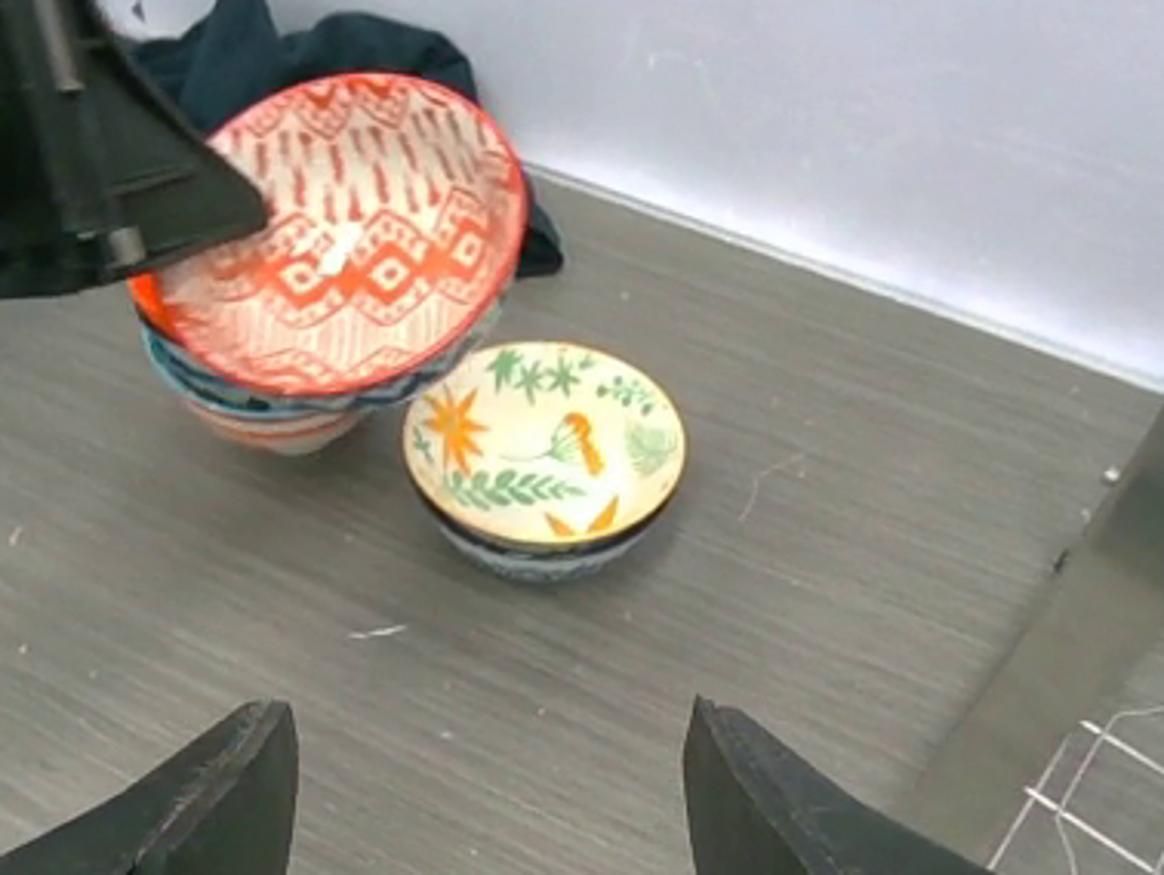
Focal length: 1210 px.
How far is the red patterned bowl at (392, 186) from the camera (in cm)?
39.0
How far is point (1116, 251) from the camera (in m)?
0.619
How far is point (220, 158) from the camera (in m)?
0.369
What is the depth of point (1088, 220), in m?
0.615
